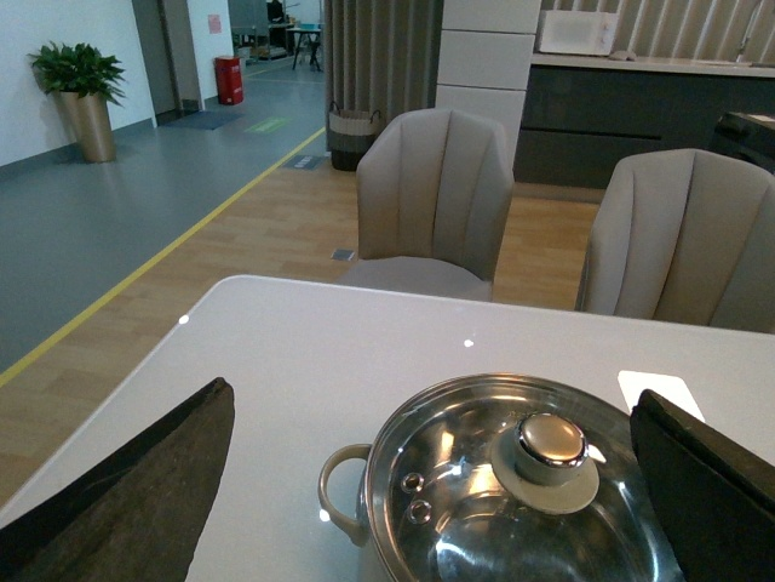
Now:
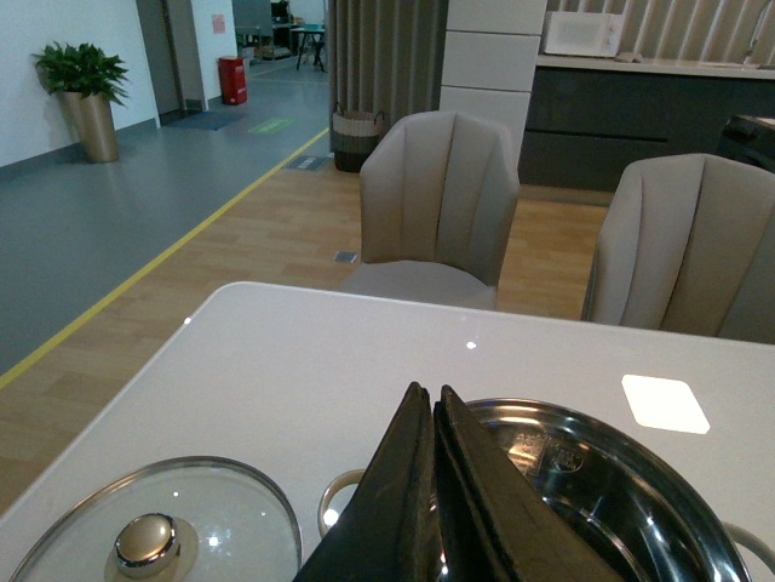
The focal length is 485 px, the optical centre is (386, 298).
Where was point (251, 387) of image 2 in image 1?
[251, 375]
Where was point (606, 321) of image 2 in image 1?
[598, 312]
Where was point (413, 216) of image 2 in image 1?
[409, 212]
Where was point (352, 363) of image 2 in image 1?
[350, 352]
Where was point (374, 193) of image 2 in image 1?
[371, 190]
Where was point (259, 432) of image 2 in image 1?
[260, 417]
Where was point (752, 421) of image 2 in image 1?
[738, 404]
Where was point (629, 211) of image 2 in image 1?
[621, 205]
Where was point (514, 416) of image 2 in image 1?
[505, 394]
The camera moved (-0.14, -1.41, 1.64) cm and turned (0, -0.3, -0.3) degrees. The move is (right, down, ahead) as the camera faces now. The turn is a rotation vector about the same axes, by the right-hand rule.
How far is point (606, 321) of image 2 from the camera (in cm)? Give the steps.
Match in image 1: (598, 312)
Lens distortion: small
With the camera's turn undone = (598, 312) rotated by (0, 0.3, 0.3) degrees = (601, 313)
Parallax in y = 313 - 321 = -8 px, too small to triangulate
Depth: about 114.3 cm
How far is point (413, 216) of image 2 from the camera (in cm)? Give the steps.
Match in image 1: (409, 212)
Lens distortion: small
With the camera's turn undone = (409, 212) rotated by (0, 0.3, 0.3) degrees = (412, 212)
Parallax in y = 212 - 216 = -4 px, too small to triangulate
Depth: about 157.1 cm
